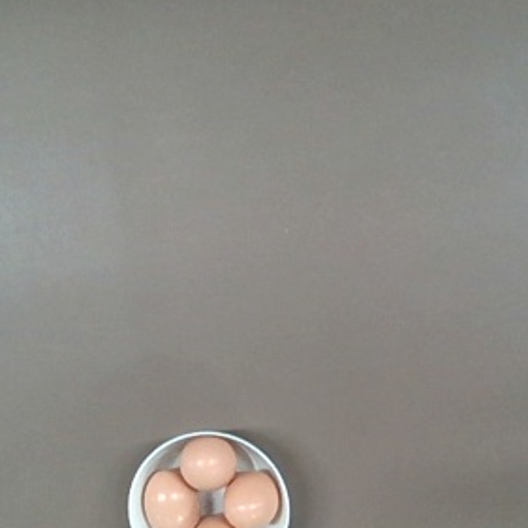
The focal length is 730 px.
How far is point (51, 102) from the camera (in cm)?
53.9
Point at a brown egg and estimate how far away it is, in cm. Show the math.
Position in the image: (173, 504)
Endpoints: (143, 505), (200, 505)
Span in pixels = 200 - 143 = 57 px
True span ~ 4.2 cm
Depth = focal length * true span / span in pixels = 730 * 4.2 / 57 = 53.8 cm
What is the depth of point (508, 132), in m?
0.532
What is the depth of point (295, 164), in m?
0.540
